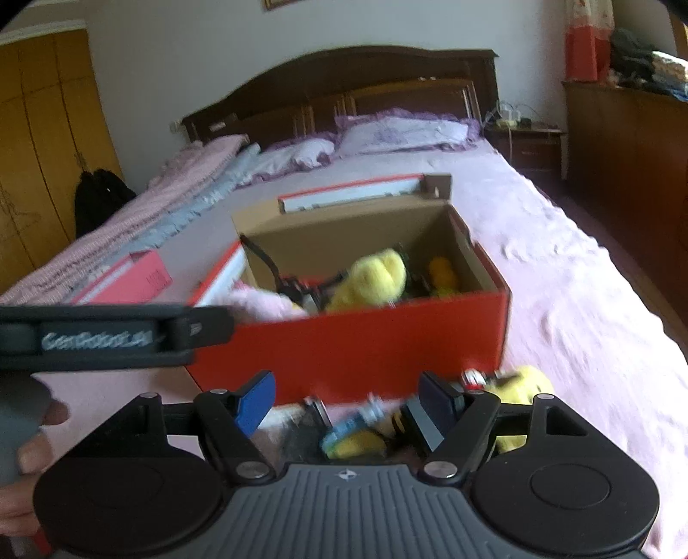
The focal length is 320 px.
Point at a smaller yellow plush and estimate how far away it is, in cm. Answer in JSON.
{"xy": [376, 280], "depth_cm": 28.5}
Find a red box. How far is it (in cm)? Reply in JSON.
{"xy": [342, 357], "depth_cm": 28.7}
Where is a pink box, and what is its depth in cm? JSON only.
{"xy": [139, 276], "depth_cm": 62.1}
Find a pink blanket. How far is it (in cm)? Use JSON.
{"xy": [197, 165], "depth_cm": 144.7}
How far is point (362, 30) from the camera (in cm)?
142.9
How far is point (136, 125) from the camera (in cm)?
196.3
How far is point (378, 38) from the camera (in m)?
1.45
